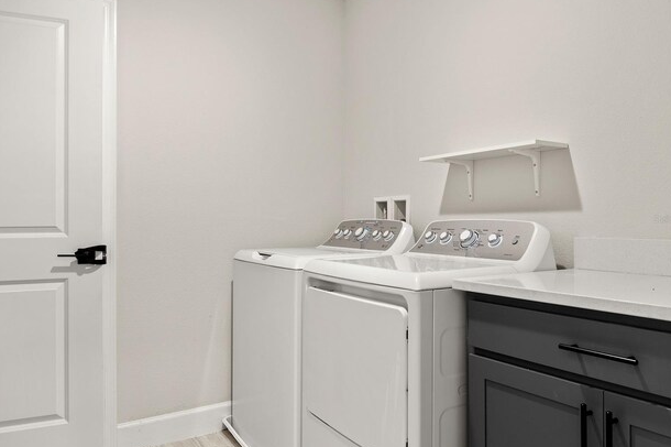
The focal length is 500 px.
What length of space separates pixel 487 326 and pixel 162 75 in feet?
6.27

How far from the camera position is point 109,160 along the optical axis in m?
2.26

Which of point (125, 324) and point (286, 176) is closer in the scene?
point (125, 324)

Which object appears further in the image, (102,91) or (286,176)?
(286,176)

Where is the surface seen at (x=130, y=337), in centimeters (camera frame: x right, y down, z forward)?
(-95, 53, 234)

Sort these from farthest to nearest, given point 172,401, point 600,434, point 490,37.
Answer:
point 172,401
point 490,37
point 600,434

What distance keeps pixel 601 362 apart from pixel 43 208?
2.12 meters

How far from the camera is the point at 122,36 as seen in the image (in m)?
2.30

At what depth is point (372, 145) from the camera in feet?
9.00

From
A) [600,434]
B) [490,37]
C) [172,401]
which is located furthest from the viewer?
[172,401]

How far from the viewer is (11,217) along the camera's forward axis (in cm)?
207

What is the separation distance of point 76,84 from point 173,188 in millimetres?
609

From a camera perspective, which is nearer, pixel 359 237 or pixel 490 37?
pixel 490 37

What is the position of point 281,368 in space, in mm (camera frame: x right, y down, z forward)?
(-216, 574, 1988)

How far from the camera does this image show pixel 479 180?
84.0 inches

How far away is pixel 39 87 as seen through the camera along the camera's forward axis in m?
2.11

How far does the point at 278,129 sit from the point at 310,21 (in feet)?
2.18

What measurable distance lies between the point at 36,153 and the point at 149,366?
107 centimetres

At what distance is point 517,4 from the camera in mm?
1961

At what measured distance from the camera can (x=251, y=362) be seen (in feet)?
7.43

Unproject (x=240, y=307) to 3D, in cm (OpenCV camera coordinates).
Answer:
(-45, 40, 239)

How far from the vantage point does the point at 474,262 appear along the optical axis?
1.77 meters

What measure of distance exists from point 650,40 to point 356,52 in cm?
163
